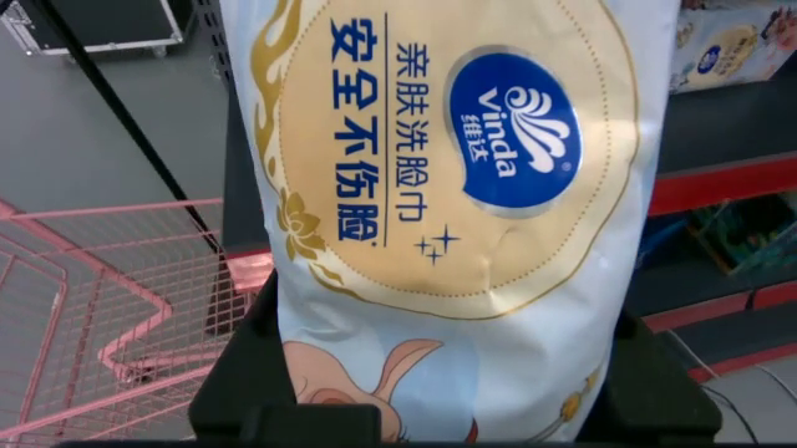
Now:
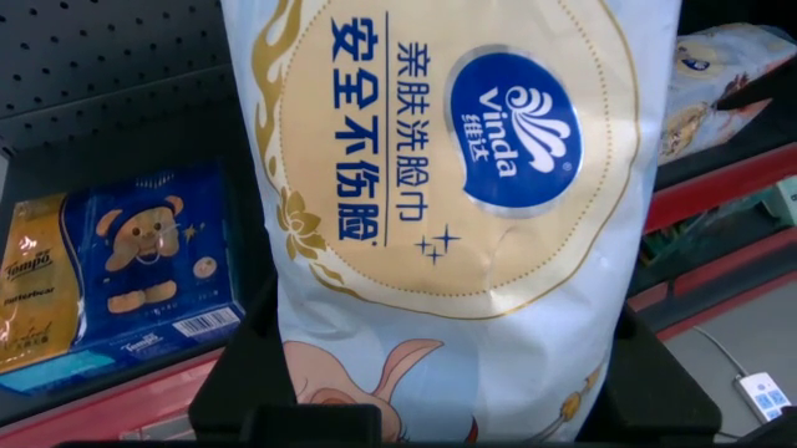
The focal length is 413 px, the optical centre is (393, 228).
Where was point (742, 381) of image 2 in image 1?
out of view
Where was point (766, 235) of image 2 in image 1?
out of view
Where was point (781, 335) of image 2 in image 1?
out of view
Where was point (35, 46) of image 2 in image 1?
out of view
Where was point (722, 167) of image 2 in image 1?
out of view
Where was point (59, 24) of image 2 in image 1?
out of view
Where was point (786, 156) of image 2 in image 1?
out of view
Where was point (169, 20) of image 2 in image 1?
out of view
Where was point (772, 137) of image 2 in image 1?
out of view
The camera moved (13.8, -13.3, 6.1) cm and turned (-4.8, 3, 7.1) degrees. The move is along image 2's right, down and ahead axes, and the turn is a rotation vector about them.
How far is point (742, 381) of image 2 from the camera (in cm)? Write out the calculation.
Same point in image 1: out of view, so can't triangulate
Depth ≈ 113.4 cm
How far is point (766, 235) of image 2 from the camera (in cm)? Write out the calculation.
Same point in image 1: out of view, so can't triangulate
Depth ≈ 83.6 cm
